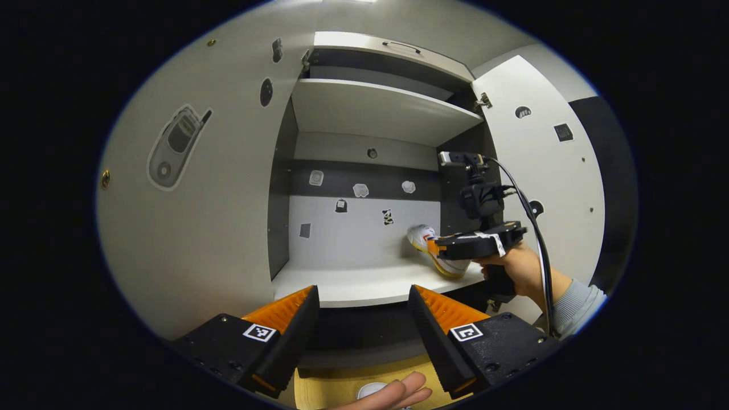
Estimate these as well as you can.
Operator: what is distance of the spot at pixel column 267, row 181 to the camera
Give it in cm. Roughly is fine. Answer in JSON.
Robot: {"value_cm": 21}
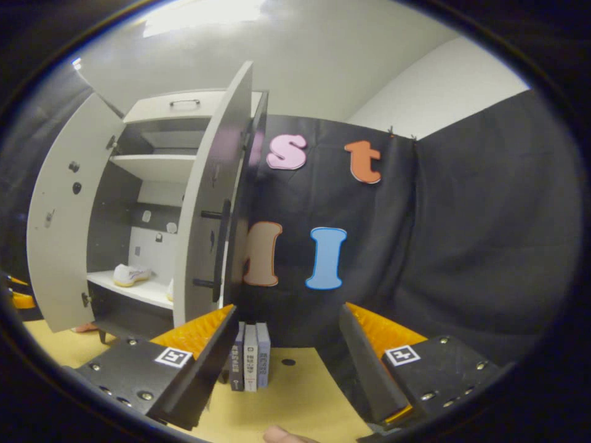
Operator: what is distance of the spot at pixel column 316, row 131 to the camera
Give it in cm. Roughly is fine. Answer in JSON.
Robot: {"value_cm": 96}
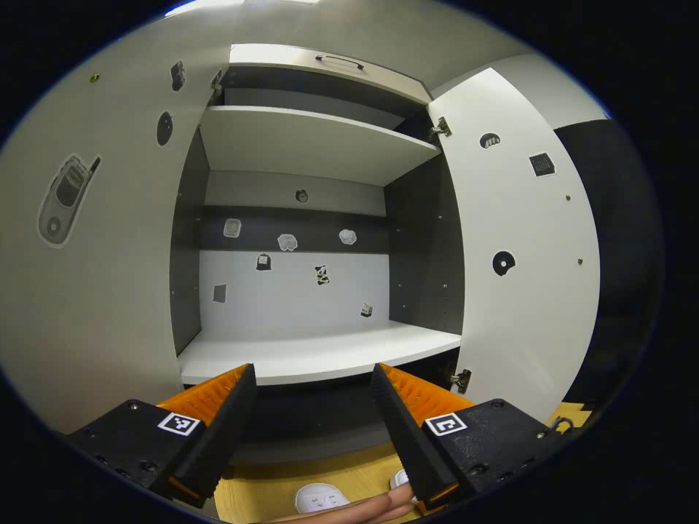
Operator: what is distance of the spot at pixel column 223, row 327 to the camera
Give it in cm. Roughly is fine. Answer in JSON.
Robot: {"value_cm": 45}
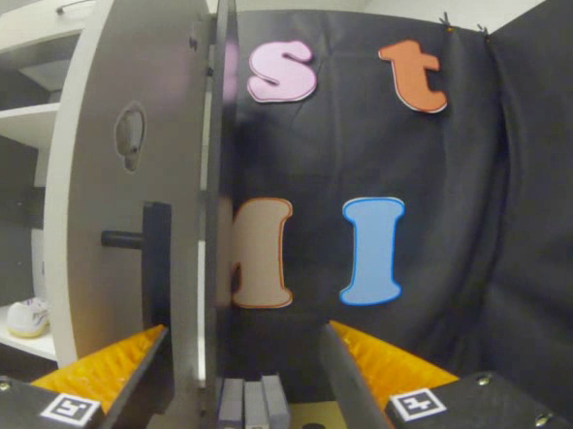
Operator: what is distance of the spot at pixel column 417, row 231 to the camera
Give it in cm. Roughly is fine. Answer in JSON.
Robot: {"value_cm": 76}
